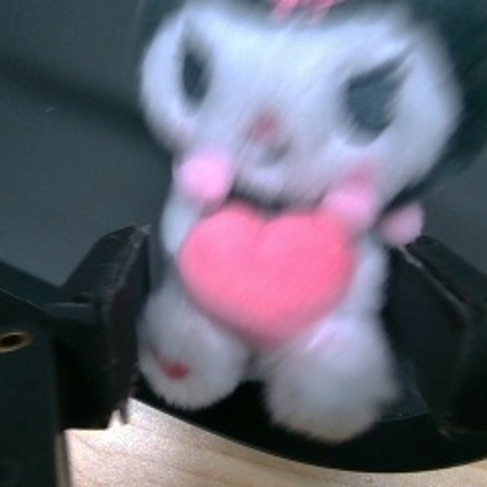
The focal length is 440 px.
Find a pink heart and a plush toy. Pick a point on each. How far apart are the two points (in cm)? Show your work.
Pink heart: at (264, 268), depth ≈ 7.7 cm
Plush toy: at (323, 100), depth ≈ 7.4 cm
Offset across the image ≈ 3.0 cm
Depth offset = 7.7 − 7.4 = 0.3 cm
Distance = √(offset across the image² + depth offset²) = √(3.0² + 0.3²) = 3.0 cm
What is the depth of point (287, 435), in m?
0.113
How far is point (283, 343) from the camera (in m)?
0.080
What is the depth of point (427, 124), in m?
0.077
